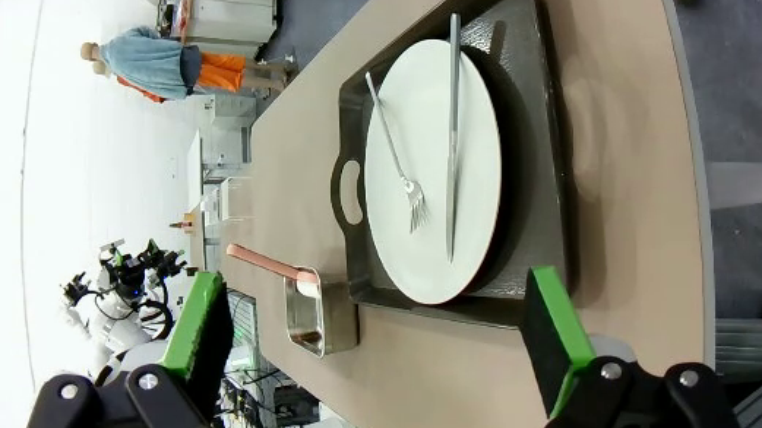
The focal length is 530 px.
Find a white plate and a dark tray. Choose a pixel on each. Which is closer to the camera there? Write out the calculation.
White plate: pixel (417, 85), depth ≈ 54.3 cm
Dark tray: pixel (505, 34), depth ≈ 44.0 cm
Depths: 44.0 < 54.3
Closer to the camera: dark tray
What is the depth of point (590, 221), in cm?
35.1
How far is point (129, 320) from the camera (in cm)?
115.4
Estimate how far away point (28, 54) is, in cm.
420.3
